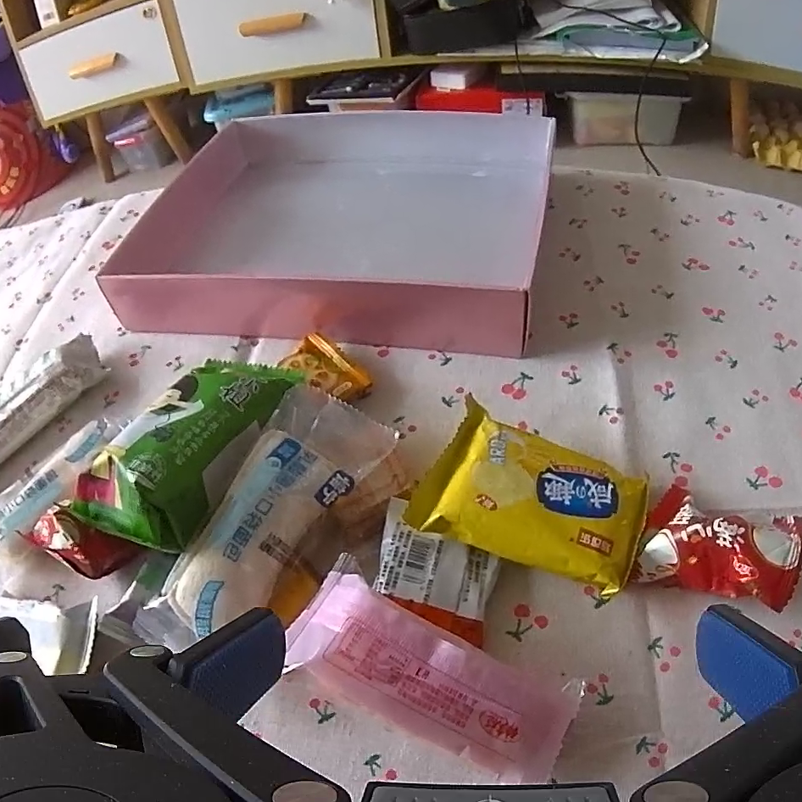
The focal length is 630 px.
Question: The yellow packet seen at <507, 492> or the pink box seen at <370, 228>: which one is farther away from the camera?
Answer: the pink box

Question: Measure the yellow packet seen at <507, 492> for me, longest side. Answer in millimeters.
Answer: ~86 millimeters

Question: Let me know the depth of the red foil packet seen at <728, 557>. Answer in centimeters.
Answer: ~22.3 centimeters

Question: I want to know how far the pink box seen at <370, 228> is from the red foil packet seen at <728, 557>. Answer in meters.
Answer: ~0.302 meters

